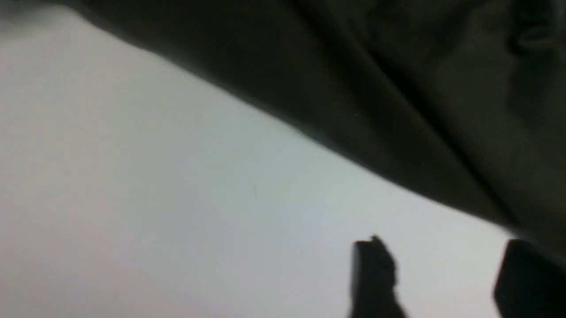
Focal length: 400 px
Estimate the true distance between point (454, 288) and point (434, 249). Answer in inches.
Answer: 1.3
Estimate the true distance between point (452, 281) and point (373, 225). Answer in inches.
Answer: 2.9
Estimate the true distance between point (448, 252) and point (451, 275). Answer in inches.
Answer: 0.7
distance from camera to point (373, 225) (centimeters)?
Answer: 32.4
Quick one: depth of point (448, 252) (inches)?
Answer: 12.6
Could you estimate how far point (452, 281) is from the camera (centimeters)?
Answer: 31.5
